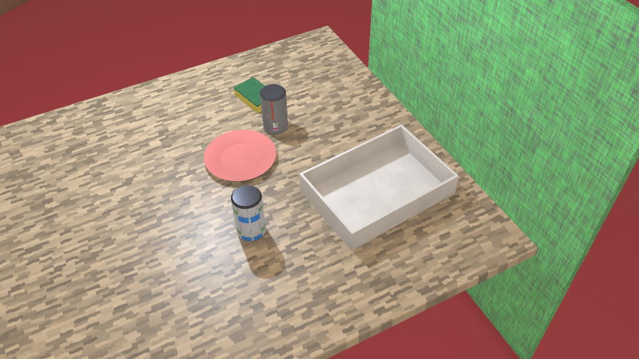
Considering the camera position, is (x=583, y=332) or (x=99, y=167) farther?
(x=583, y=332)

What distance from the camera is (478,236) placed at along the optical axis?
53.97 inches

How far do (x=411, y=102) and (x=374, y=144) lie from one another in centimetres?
51.9

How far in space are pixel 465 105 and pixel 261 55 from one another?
2.029 feet

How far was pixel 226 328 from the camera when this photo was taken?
1225 millimetres

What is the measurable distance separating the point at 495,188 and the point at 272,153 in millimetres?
648

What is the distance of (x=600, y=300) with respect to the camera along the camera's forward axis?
2074 mm

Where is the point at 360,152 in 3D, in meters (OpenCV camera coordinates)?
(0.101, -0.067, 1.498)

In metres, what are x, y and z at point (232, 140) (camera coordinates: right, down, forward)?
(-0.225, -0.100, 1.576)

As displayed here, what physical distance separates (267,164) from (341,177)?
18.8 centimetres

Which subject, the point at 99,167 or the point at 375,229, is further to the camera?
the point at 99,167

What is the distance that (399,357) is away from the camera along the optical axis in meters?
1.943

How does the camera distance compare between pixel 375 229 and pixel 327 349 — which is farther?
pixel 375 229

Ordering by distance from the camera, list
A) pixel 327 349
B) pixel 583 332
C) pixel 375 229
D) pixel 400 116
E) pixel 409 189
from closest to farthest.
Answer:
pixel 327 349 → pixel 375 229 → pixel 409 189 → pixel 400 116 → pixel 583 332

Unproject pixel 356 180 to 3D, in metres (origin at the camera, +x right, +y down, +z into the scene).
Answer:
(0.091, 0.003, 1.486)

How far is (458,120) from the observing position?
5.792 feet

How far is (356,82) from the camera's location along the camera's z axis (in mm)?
1746

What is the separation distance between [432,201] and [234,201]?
1.516 feet

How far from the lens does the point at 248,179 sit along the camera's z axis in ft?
4.908

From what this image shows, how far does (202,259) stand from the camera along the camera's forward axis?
1338 millimetres

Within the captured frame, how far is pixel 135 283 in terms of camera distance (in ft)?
4.257

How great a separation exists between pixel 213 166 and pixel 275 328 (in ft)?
1.547

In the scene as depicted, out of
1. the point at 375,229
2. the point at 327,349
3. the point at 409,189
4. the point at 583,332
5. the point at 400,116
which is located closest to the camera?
the point at 327,349
